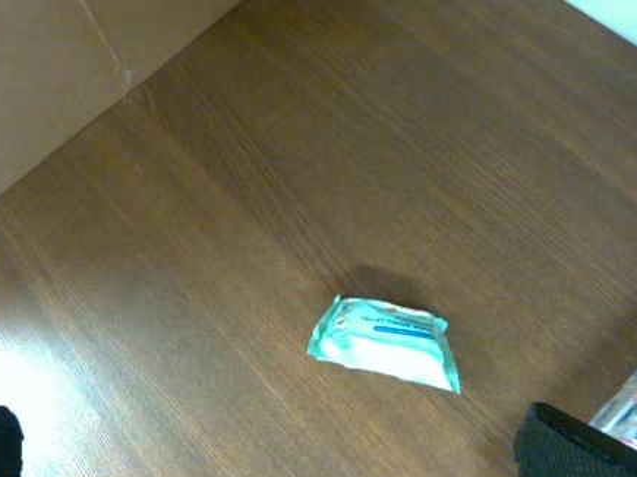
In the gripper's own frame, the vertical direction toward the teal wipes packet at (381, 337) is down.
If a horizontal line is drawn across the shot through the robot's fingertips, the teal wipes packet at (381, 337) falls above it.
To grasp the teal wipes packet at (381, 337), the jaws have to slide right.
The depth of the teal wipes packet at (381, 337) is 390 mm.
